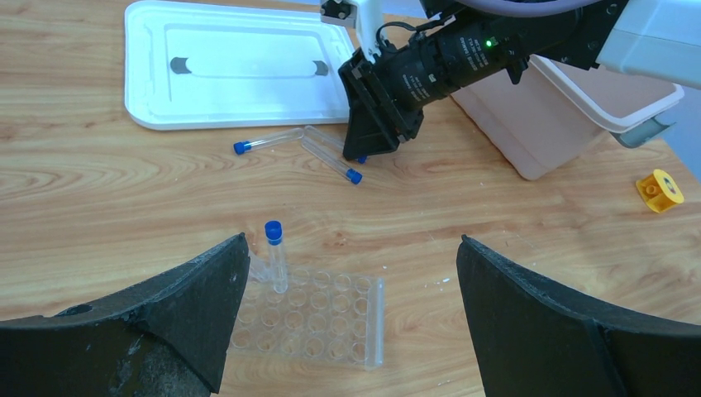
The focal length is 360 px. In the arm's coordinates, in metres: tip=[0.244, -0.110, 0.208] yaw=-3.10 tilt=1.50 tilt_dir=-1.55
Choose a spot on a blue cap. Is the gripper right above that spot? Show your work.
Blue cap: pixel (274, 227)
Going straight down, the gripper lands at: (293, 348)
Error right in the picture: about -0.032 m
Error up in the picture: about 0.067 m
Picture right, in the arm's axes = (cos(yaw), sin(yaw)) = (cos(-3.10), sin(-3.10)) = (-0.999, -0.042)
Picture up, in the arm's axes = (-sin(yaw), cos(yaw)) = (0.042, -0.999)
Move = error right * picture right + error up * picture up = -0.032 * (-0.999, -0.042) + 0.067 * (0.042, -0.999) = (0.035, -0.066) m
New position = tip + move = (0.244, -0.110) + (0.035, -0.066) = (0.279, -0.176) m
Length of the move = sqrt(0.035^2 + (-0.066)^2) = 0.075 m
Lined up (within 0.02 m)? 0.075 >= 0.02, so no
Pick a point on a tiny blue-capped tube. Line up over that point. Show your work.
Tiny blue-capped tube: pixel (310, 145)
Going straight down, the gripper lands at: (293, 348)
Error right in the picture: about -0.004 m
Error up in the picture: about 0.230 m
Picture right, in the arm's axes = (cos(yaw), sin(yaw)) = (cos(-3.10), sin(-3.10)) = (-0.999, -0.042)
Picture up, in the arm's axes = (-sin(yaw), cos(yaw)) = (0.042, -0.999)
Move = error right * picture right + error up * picture up = -0.004 * (-0.999, -0.042) + 0.230 * (0.042, -0.999) = (0.014, -0.230) m
New position = tip + move = (0.244, -0.110) + (0.014, -0.230) = (0.258, -0.340) m
Length of the move = sqrt(0.014^2 + (-0.230)^2) = 0.230 m
Lined up before moving (within 0.02 m)? 0.230 >= 0.02, so no
